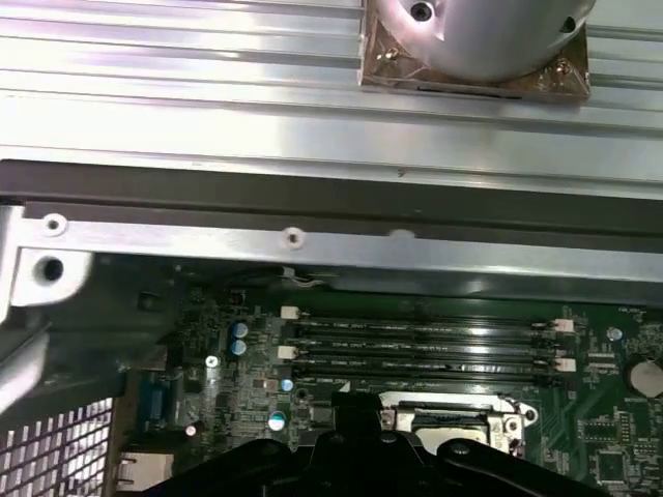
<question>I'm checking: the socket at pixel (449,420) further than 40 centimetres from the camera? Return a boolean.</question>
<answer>False</answer>
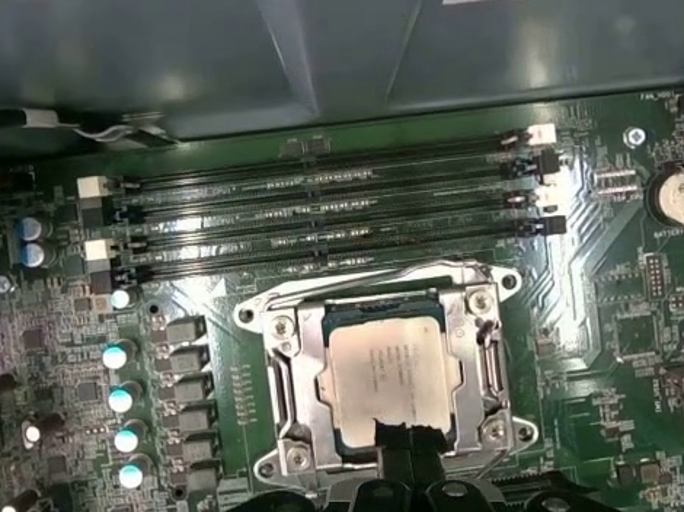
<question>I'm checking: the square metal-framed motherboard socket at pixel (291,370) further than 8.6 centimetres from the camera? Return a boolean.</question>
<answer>True</answer>
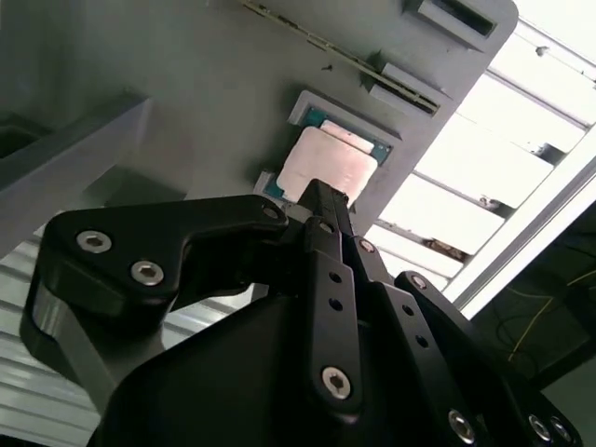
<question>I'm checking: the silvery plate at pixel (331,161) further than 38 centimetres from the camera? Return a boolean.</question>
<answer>False</answer>
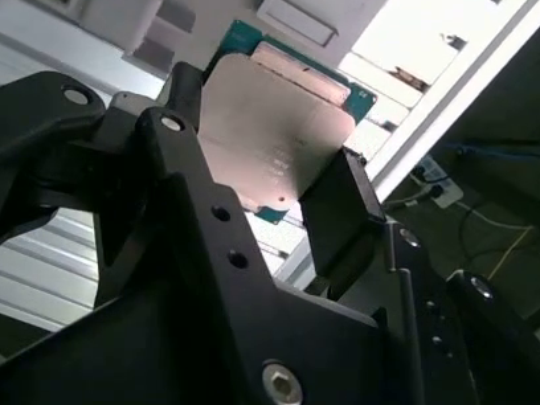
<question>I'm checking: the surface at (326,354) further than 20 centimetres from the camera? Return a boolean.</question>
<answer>False</answer>
